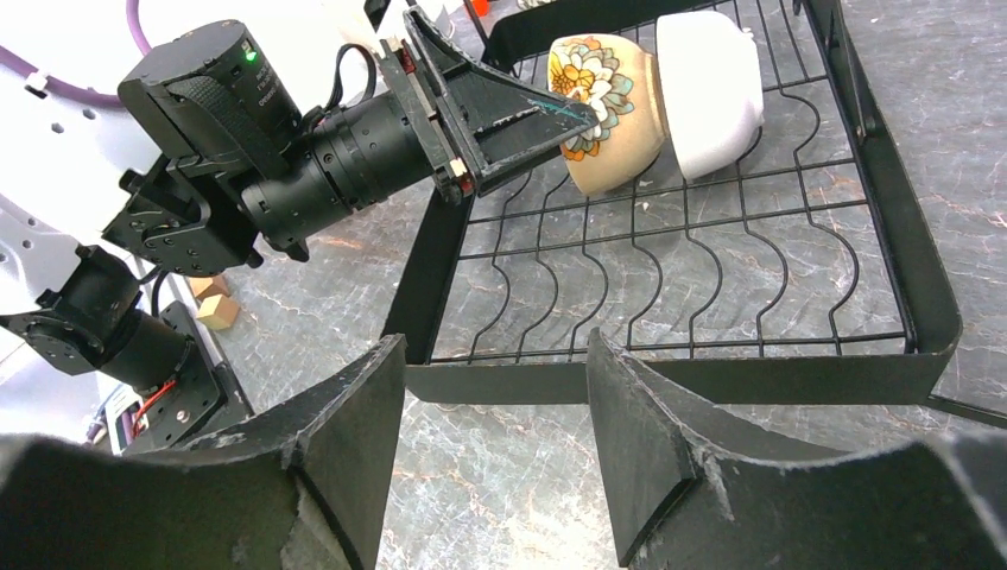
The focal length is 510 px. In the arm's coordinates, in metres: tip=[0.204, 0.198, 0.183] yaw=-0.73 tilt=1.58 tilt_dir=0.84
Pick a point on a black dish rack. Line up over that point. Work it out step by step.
Black dish rack: pixel (757, 273)
Going straight down, the gripper lands at: (622, 510)
Gap right in the picture ≈ 0.106 m
Gap up in the picture ≈ 0.131 m
Picture right, in the arm's axes = (cos(yaw), sin(yaw)) = (cos(-0.73), sin(-0.73)) = (0.745, -0.667)
Picture up, in the arm's axes = (-sin(yaw), cos(yaw)) = (0.667, 0.745)
Move = gap right · picture right + gap up · picture up = 0.106 · (0.745, -0.667) + 0.131 · (0.667, 0.745) = (0.166, 0.027) m
Target = tip + move = (0.204, 0.198) + (0.166, 0.027) = (0.370, 0.225) m
Length of the move = √(0.166² + 0.027²) = 0.168 m
Lined up already (within 0.02 m)? 0.168 ≥ 0.02, so no
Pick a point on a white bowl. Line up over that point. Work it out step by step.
White bowl: pixel (708, 56)
Going straight down, the gripper lands at: (622, 510)
Gap right in the picture ≈ 0.108 m
Gap up in the picture ≈ 0.216 m
Picture right, in the arm's axes = (cos(yaw), sin(yaw)) = (cos(-0.73), sin(-0.73)) = (0.745, -0.667)
Picture up, in the arm's axes = (-sin(yaw), cos(yaw)) = (0.667, 0.745)
Move = gap right · picture right + gap up · picture up = 0.108 · (0.745, -0.667) + 0.216 · (0.667, 0.745) = (0.225, 0.089) m
Target = tip + move = (0.204, 0.198) + (0.225, 0.089) = (0.429, 0.287) m
Length of the move = √(0.225² + 0.089²) = 0.242 m
Lined up already (within 0.02 m)? 0.242 ≥ 0.02, so no
